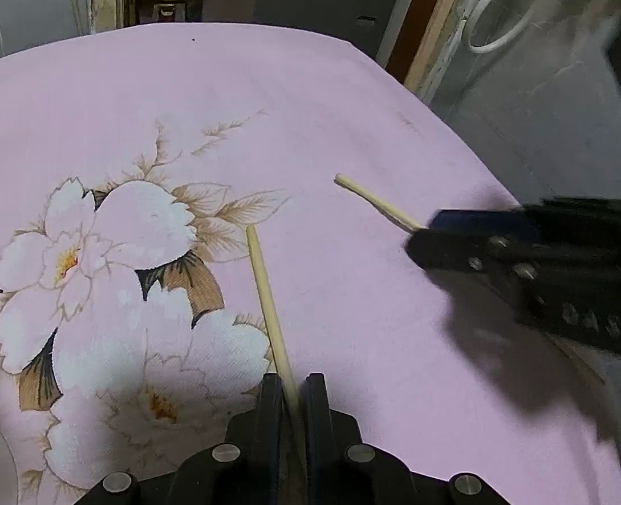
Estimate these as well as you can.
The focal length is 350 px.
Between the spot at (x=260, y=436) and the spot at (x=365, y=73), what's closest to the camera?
the spot at (x=260, y=436)
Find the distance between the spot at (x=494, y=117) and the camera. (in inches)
roughly 29.2 inches
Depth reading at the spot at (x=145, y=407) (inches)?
roughly 3.8 inches
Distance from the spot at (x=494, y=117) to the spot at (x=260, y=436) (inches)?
roughly 35.6 inches
